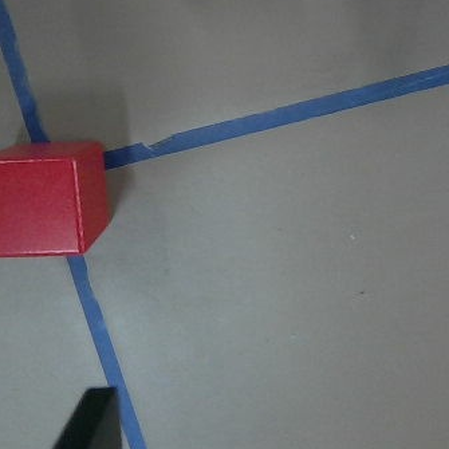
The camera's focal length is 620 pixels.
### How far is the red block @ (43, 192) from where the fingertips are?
183 millimetres

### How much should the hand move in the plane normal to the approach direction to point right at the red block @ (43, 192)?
left: 115 millimetres / up: 35 millimetres

